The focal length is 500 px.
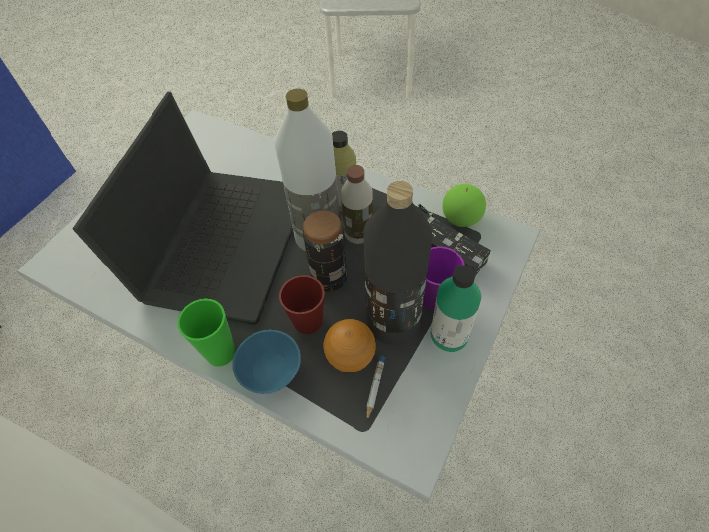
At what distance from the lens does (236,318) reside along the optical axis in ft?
2.753

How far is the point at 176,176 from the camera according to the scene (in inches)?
36.48

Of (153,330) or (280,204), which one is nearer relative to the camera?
(153,330)

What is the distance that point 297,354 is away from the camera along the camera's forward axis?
2.554 feet

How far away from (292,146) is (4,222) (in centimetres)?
193.4

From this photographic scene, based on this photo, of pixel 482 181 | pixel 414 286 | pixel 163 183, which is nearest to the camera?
pixel 414 286

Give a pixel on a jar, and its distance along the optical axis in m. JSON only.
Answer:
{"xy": [325, 249], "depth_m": 0.769}

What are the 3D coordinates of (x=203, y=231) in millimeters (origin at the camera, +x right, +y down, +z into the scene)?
(-287, -66, 949)

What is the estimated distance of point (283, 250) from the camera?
0.918 m

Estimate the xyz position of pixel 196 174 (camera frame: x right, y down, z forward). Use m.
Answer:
(-0.314, -0.181, 0.990)

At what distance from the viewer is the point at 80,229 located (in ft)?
2.349

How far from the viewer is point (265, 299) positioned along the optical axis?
86.1cm

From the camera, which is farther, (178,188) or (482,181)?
(482,181)

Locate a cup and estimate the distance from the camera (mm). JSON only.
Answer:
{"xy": [203, 325], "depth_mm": 783}

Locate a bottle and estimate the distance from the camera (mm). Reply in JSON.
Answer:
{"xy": [396, 266], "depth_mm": 633}

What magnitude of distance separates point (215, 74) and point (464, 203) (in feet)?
7.384

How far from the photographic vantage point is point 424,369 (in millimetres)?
788

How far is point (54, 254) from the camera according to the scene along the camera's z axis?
94.7 centimetres

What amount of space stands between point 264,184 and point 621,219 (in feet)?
5.268

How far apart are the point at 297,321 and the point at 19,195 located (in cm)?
190.6
